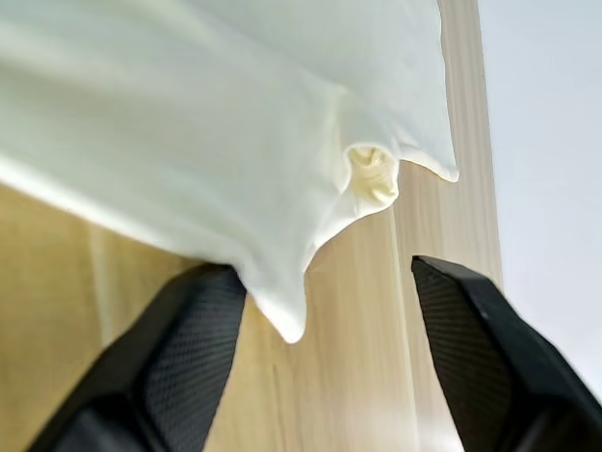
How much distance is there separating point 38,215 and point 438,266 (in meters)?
0.104

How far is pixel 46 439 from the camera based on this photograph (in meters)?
0.042

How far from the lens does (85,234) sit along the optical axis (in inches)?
2.97

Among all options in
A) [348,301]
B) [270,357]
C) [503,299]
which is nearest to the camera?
[503,299]

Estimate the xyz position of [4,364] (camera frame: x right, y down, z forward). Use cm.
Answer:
(-6.9, 3.2, 6.5)

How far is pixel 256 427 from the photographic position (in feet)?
0.343

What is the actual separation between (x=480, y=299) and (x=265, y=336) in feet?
0.245

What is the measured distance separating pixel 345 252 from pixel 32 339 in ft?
0.429

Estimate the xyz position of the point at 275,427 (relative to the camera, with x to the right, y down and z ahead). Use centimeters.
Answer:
(-1.0, 8.0, 11.2)

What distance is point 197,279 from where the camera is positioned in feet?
0.227

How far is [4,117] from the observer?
0.231 ft

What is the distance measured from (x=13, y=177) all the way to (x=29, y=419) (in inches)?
2.29

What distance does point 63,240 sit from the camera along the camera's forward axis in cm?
7.3

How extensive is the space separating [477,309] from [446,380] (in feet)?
0.084

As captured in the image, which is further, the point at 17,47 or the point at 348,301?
the point at 348,301

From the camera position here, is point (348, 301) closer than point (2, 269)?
No

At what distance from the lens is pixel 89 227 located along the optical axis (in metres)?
0.076

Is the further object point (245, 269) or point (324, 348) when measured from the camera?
point (324, 348)

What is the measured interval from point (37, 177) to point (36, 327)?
0.036m

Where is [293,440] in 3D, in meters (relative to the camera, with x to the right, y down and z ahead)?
(-0.003, 0.091, 0.120)

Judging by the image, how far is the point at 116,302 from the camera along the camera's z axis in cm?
7.8

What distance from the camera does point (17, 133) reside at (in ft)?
0.233

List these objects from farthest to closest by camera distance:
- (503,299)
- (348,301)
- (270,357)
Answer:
1. (348,301)
2. (270,357)
3. (503,299)
